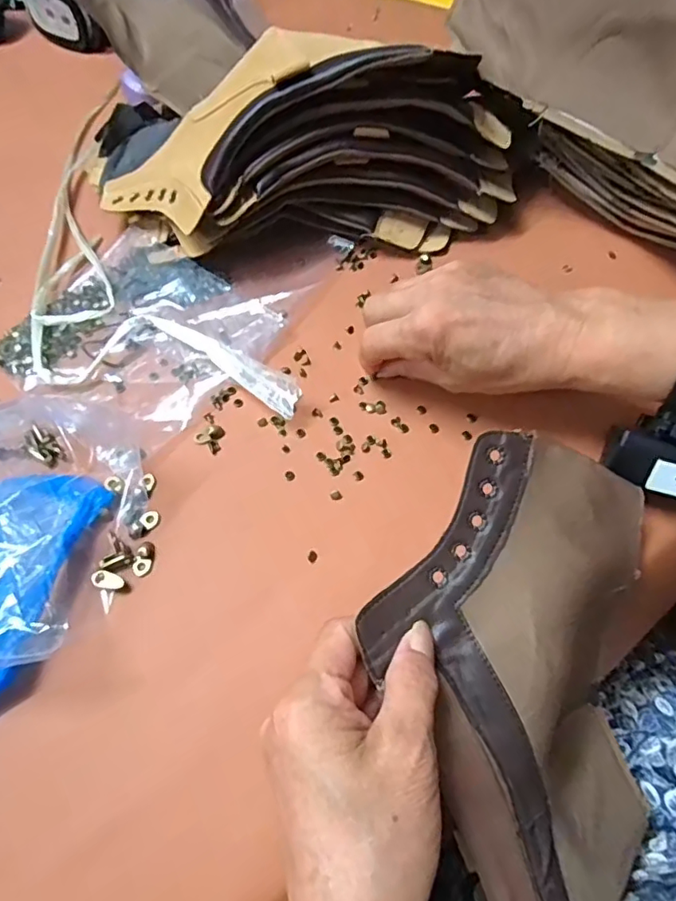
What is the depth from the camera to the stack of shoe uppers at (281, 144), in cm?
38.3
